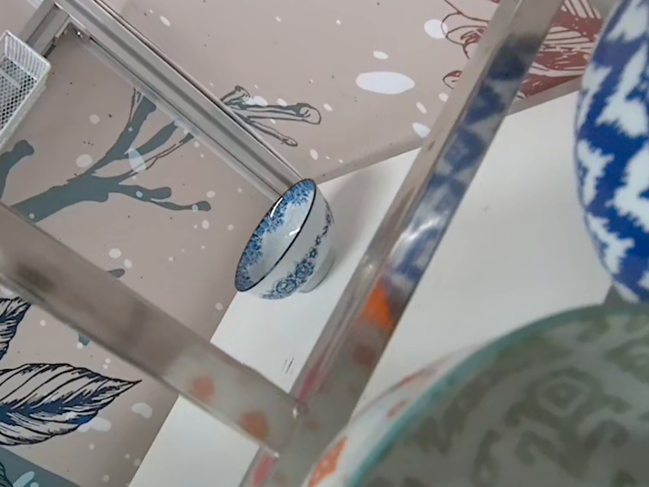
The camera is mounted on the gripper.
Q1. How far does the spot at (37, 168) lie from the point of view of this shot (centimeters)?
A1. Depth: 68.1 centimeters.

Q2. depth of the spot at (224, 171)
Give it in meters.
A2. Estimated at 0.796 meters.

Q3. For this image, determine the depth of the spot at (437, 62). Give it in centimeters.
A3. Depth: 51.7 centimeters.

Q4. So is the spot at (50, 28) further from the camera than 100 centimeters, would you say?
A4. No.

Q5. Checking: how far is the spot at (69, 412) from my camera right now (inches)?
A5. Somewhere near 26.5 inches.

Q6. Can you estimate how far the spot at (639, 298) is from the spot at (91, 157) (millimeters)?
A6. Estimated: 701 millimeters.

